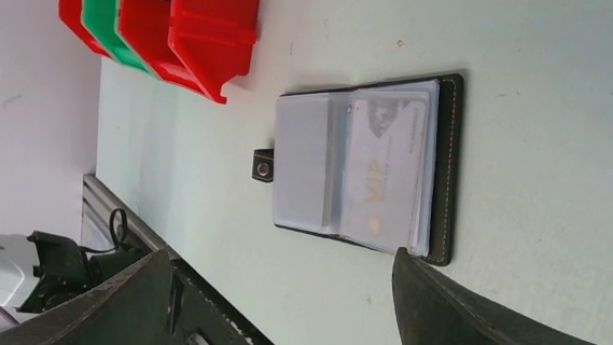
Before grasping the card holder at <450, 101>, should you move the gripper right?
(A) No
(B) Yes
(B)
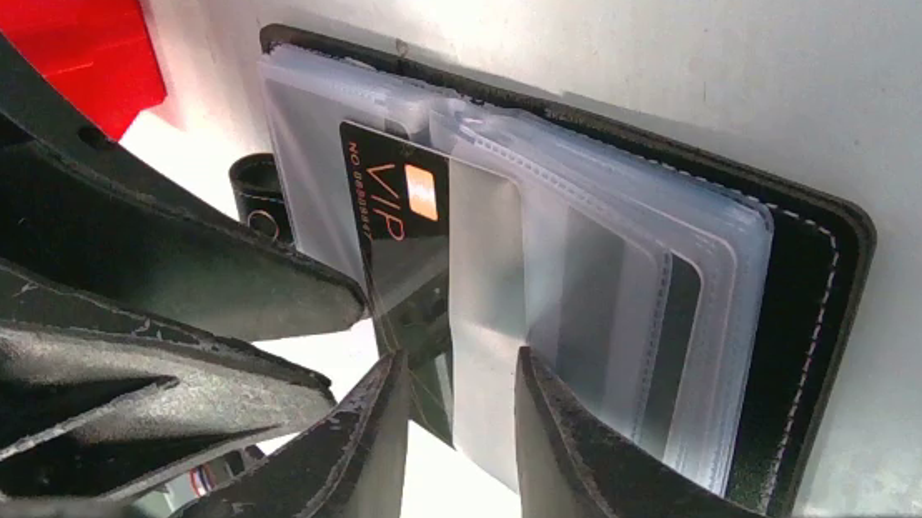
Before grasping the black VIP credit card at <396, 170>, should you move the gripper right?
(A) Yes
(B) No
(B)
